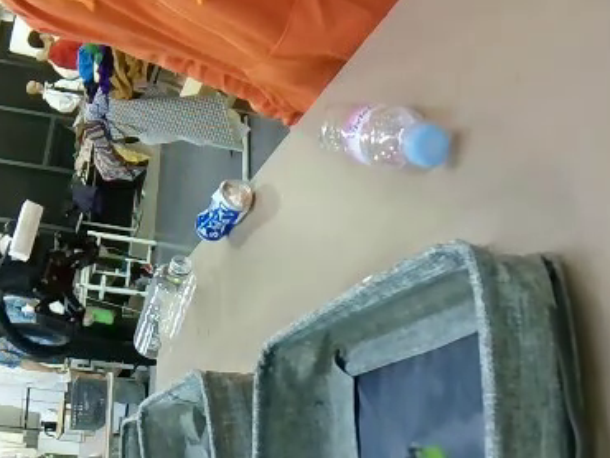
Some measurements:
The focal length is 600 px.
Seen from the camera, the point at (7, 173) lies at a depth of 6039 millimeters.
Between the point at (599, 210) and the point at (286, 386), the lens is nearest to the point at (599, 210).
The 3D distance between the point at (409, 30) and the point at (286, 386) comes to 352 millimeters.
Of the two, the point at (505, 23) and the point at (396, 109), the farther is the point at (396, 109).
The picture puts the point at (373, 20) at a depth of 607 millimeters.
